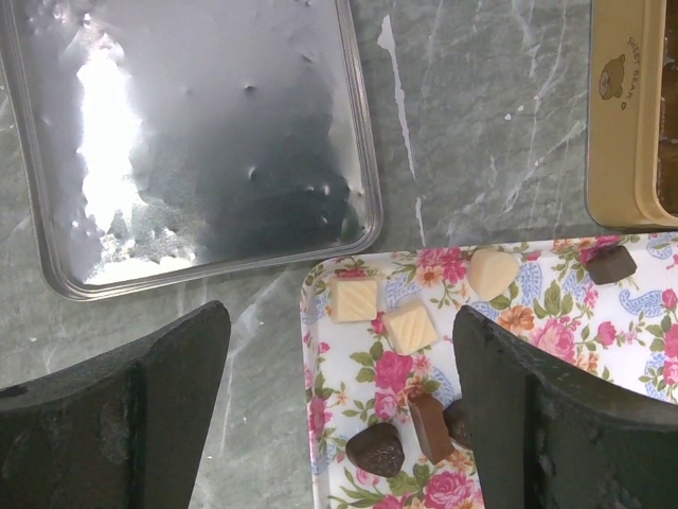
(1) Estimate the real-world distance between the surface at (130, 130) and the surface at (501, 117). I need it in cm. A rough figure will do. Don't use digits.
Solution: Twenty-two centimetres.
(2) Distance from the surface at (574, 243) to the surface at (660, 158) (cm)? A rough figure will do. Don't use digits.
Solution: Seven centimetres.
(3) In this picture, how far from the camera is the surface at (130, 130) (cm)? A rough figure will do. Don't use digits.
Solution: Twenty-six centimetres.
(4) does the surface at (660, 158) exceed 14 centimetres in distance from the camera
(yes/no)
Solution: Yes.
(5) For this image, determine the depth of the surface at (295, 23). I need it in cm. A rough figure will do. Don't use digits.
Solution: Twenty-seven centimetres.
